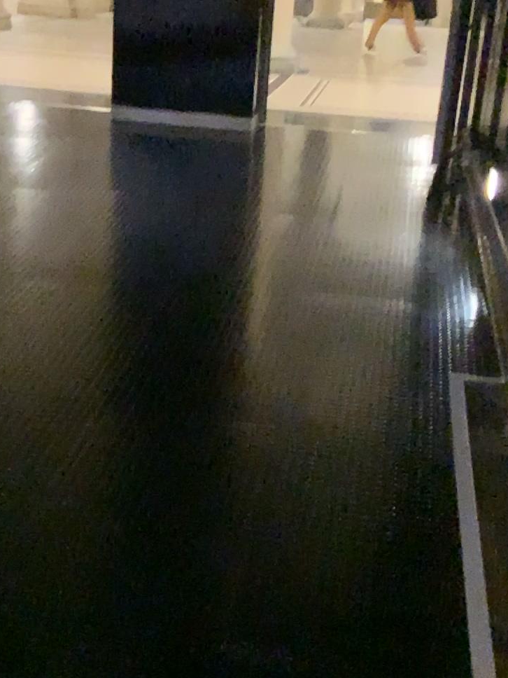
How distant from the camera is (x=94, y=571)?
2.75 m

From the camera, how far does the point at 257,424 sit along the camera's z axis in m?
3.60

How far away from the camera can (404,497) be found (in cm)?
323

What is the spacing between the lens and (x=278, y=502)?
10.3 ft

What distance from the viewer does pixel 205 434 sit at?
11.4 feet

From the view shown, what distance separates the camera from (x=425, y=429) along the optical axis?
12.1ft
